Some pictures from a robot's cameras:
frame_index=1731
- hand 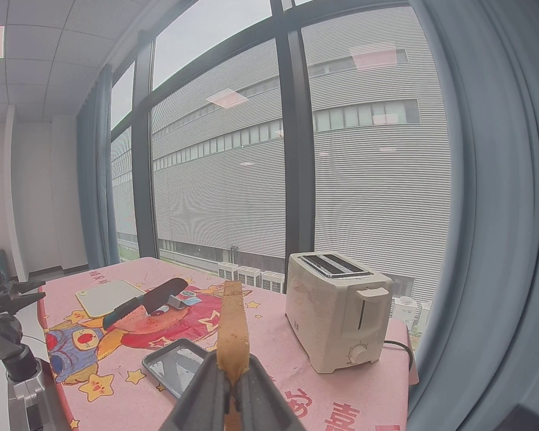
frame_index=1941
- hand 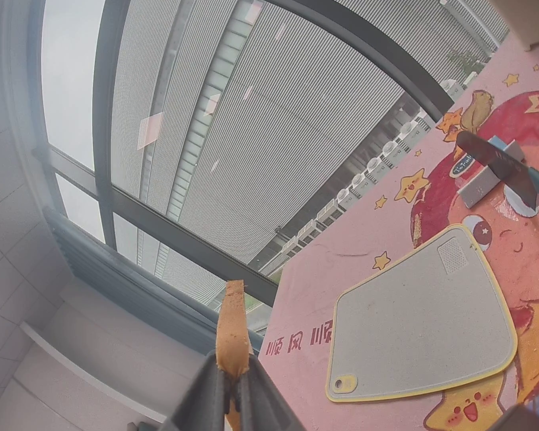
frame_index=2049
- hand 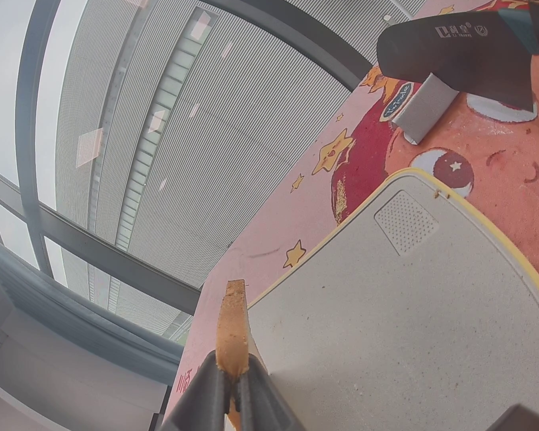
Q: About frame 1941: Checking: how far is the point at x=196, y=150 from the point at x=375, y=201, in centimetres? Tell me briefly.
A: They're about 91.4 cm apart.
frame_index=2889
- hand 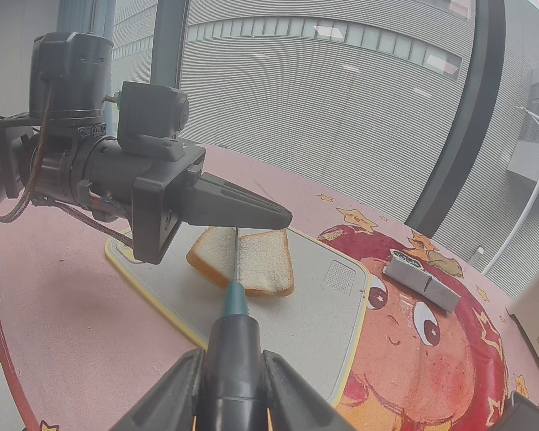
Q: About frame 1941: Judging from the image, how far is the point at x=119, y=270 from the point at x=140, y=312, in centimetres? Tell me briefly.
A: approx 94.0 cm
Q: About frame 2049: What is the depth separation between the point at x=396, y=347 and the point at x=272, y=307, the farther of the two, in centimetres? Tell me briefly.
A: The point at x=272, y=307 is farther by 12.7 cm.
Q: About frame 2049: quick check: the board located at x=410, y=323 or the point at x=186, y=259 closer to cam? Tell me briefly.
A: The board located at x=410, y=323.
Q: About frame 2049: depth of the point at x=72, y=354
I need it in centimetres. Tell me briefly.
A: Close to 171.3 cm.
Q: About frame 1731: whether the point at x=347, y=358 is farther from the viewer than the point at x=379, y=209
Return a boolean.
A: False
